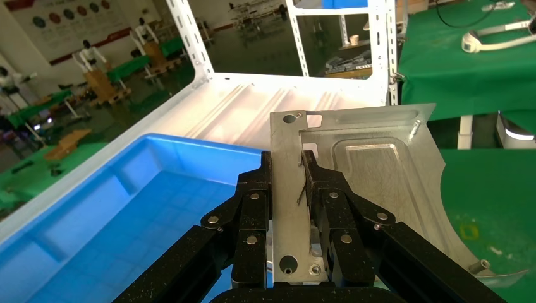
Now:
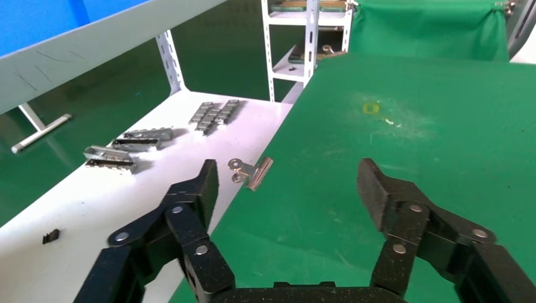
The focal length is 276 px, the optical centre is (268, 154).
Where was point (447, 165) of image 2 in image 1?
out of view
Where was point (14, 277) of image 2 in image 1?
out of view
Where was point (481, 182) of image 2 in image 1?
out of view
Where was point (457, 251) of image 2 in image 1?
on the gripper
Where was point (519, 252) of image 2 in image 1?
out of view
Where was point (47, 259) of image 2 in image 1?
out of view
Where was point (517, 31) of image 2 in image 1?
out of view
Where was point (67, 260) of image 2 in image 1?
out of view
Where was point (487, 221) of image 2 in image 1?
out of view
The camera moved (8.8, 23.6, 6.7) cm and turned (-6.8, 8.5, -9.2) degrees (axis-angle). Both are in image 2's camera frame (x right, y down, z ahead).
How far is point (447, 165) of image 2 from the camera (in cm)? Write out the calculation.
Match in image 1: out of view, so can't triangulate
Depth ≈ 42.3 cm
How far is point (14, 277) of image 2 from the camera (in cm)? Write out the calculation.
Match in image 1: out of view, so can't triangulate
Depth ≈ 43.7 cm
